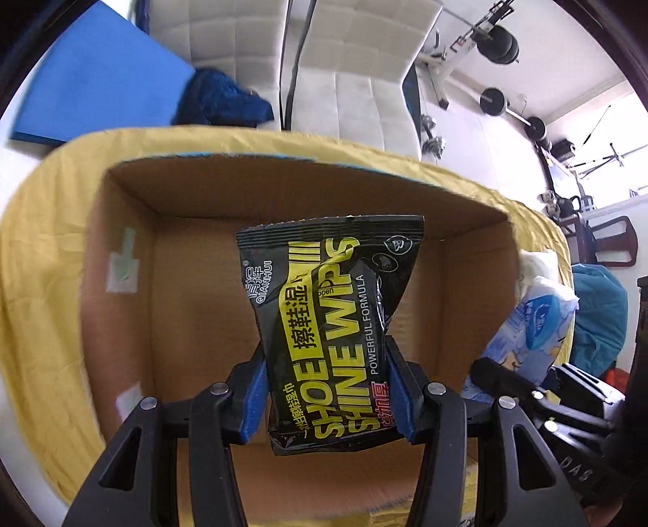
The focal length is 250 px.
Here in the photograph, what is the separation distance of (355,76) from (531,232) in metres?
0.745

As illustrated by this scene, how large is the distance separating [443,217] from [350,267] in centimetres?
15.9

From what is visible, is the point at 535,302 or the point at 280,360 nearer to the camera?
the point at 280,360

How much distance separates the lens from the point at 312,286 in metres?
0.087

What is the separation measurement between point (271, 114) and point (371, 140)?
0.961 ft

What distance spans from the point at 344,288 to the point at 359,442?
0.218 feet

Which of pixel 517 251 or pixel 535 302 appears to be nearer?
pixel 535 302

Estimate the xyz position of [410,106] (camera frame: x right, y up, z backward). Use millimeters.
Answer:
(439, 890, -1042)

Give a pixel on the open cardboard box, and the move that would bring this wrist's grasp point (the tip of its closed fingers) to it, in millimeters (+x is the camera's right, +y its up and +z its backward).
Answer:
(190, 308), offset (-126, 1, -67)

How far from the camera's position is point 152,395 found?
0.167 meters

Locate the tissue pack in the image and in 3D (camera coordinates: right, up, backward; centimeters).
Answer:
(535, 316), at (13.8, -3.0, -11.8)

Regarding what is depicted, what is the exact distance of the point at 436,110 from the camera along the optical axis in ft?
4.166

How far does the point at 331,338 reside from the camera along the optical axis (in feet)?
0.281

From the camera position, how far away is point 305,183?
157 mm

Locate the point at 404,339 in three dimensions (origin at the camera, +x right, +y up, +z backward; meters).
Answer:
(0.082, -0.072, -0.247)

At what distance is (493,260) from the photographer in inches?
7.60

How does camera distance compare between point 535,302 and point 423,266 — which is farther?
point 423,266

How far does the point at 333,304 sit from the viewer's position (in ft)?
0.283

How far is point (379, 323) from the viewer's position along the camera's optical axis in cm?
8.7
